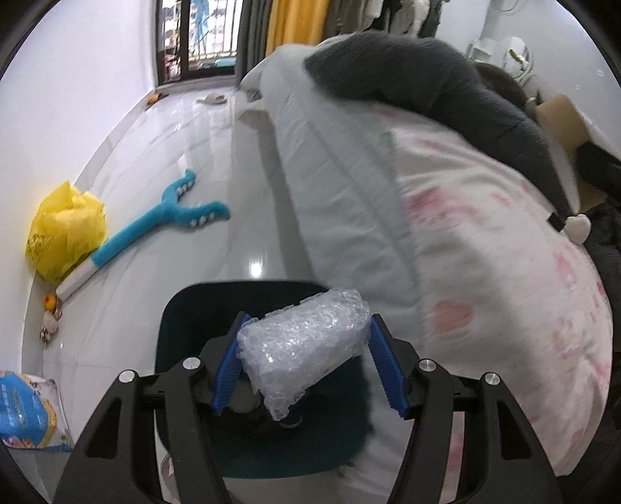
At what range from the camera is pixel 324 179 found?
322 mm

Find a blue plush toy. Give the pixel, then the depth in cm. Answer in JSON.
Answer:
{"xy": [163, 221], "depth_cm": 62.3}

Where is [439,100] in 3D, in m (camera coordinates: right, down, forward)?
(0.190, -0.227, 0.251)

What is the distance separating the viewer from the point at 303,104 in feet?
1.332

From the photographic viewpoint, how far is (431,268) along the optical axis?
6.46 inches

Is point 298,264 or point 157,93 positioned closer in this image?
point 298,264

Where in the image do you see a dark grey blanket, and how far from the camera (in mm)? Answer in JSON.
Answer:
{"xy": [427, 89], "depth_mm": 232}

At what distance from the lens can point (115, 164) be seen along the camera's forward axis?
78.7 cm

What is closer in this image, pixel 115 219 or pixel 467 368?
pixel 467 368

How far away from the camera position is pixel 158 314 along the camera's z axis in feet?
1.586

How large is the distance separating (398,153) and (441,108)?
0.600 feet

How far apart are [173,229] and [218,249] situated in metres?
0.173

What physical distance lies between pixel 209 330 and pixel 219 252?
0.335 meters

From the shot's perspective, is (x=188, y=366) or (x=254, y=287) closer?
(x=188, y=366)

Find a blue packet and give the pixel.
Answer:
(23, 411)

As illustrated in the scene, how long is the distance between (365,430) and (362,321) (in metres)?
0.181

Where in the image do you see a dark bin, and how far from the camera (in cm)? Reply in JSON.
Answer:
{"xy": [194, 310], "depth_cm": 27.4}

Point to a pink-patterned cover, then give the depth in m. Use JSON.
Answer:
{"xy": [485, 271], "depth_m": 0.132}

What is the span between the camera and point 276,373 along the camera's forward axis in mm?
78

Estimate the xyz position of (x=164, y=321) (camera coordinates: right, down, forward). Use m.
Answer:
(-0.160, 0.071, 0.225)

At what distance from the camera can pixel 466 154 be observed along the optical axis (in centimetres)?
21.2

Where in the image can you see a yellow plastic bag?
(66,229)

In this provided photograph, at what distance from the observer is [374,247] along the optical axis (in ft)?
0.743
